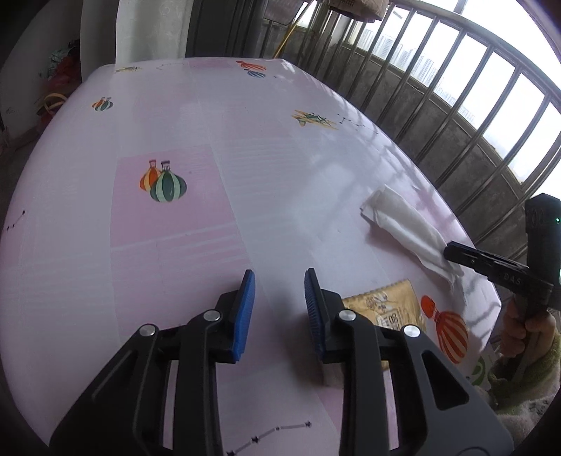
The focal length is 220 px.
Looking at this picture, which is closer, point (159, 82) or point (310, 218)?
point (310, 218)

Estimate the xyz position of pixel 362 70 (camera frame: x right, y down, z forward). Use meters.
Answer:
(0.474, -0.907, 0.955)

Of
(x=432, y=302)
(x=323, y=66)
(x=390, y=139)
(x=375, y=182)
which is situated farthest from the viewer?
(x=323, y=66)

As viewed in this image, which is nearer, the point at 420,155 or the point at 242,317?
the point at 242,317

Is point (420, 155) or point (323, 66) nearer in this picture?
point (420, 155)

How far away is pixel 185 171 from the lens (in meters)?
0.170

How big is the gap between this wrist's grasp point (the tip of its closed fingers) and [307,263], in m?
0.029

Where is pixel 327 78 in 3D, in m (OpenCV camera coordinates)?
(0.322, -1.034, 1.230)

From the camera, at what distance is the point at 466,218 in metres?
0.711

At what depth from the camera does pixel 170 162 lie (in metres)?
0.170

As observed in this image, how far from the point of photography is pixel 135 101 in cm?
21.6

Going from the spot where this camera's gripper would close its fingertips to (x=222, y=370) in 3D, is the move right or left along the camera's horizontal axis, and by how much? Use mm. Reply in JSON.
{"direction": "left", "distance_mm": 33}

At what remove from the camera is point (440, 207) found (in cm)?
26.4

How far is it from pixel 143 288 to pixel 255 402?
9.4 centimetres

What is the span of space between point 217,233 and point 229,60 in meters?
0.507

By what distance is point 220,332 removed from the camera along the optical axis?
0.071m

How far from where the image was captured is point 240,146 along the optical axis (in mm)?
207

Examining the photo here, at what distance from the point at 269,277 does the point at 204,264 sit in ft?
0.141

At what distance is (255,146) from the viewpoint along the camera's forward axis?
0.702 feet

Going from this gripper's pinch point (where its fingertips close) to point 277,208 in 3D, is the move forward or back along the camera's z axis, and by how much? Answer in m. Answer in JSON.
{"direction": "forward", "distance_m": 0.043}

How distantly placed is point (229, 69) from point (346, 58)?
112.8 centimetres

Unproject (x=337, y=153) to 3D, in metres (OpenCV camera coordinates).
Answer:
(0.068, -0.089, 0.250)

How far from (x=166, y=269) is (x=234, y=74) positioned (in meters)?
0.397

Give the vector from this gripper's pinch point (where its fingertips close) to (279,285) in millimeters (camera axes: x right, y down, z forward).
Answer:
(-1, 4, 7)

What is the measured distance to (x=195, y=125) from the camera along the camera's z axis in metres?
0.211

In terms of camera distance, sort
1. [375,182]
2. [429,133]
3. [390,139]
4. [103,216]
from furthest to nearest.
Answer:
[429,133]
[390,139]
[375,182]
[103,216]

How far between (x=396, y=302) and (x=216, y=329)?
10.4 centimetres
